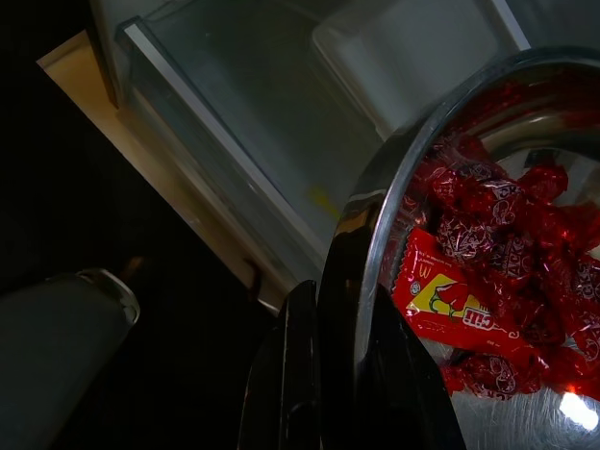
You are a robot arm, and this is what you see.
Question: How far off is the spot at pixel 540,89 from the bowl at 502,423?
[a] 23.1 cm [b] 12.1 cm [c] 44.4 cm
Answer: [b] 12.1 cm

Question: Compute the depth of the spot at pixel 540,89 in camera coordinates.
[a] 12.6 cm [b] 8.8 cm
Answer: [a] 12.6 cm

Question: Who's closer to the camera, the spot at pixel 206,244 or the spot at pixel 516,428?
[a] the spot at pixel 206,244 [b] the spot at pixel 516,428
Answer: [b] the spot at pixel 516,428

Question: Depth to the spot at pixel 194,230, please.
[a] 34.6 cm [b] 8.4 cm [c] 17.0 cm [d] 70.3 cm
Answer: [d] 70.3 cm

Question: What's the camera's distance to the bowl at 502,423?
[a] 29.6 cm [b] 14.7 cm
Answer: [b] 14.7 cm

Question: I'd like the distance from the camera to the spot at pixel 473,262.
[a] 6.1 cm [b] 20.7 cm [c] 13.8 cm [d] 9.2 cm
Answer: [c] 13.8 cm

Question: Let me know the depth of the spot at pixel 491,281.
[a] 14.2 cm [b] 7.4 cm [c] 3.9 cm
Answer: [a] 14.2 cm

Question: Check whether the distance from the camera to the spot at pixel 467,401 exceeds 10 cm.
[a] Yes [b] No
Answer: [a] Yes

